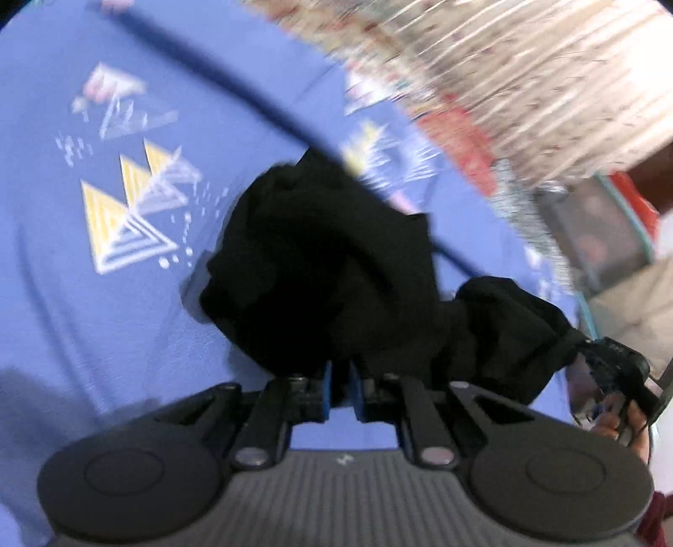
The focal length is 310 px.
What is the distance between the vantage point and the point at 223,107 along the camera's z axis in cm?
30.7

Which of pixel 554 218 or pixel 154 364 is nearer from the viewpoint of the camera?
pixel 154 364

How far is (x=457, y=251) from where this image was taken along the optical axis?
0.50 meters

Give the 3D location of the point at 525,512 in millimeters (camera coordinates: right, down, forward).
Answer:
(32, 39, 38)

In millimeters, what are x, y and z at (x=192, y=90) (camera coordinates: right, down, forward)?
(-179, -234, 282)

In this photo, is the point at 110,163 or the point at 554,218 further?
the point at 554,218

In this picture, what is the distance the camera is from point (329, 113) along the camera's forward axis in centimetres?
38.3

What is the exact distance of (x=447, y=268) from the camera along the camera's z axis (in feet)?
1.62

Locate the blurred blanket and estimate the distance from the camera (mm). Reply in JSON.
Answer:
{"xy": [525, 75], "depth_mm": 840}

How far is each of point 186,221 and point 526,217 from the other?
31.63 inches

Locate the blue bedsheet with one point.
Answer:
(62, 252)

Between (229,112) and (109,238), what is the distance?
0.23 meters

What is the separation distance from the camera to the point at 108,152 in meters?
0.18

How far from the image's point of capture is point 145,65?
0.804 ft

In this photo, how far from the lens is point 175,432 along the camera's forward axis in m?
0.06

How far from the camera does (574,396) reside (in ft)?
2.41

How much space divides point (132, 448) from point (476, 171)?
65.0 cm

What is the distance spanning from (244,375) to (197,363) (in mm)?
33

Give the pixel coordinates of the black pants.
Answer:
(319, 260)

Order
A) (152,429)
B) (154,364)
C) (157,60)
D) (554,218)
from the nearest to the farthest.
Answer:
(152,429)
(154,364)
(157,60)
(554,218)
